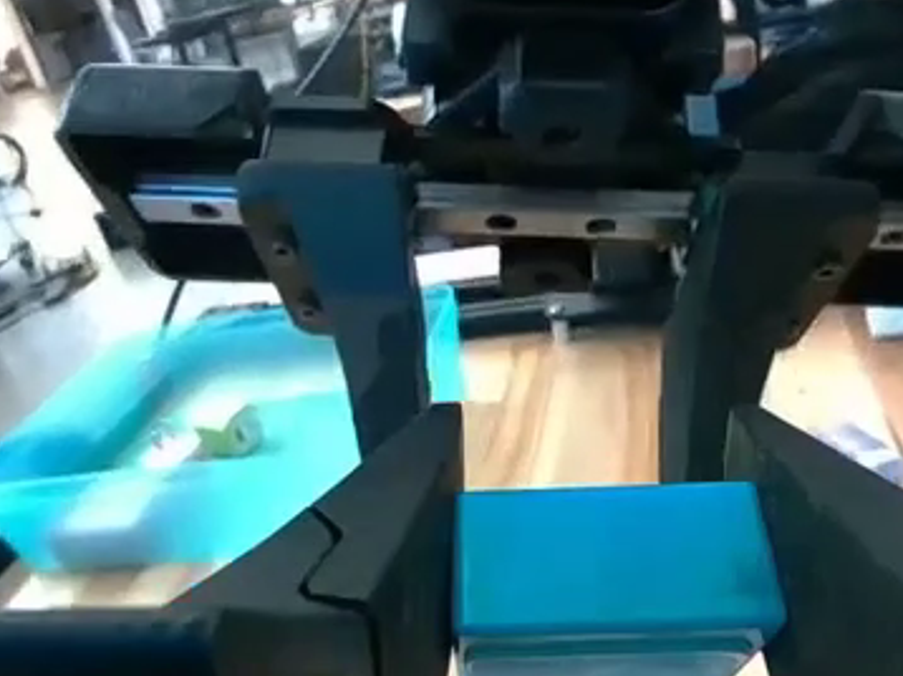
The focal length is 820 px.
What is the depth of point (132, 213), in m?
0.16
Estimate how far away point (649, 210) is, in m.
0.16
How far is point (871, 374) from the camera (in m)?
0.47
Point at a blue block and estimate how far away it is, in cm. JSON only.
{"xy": [619, 604], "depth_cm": 8.2}
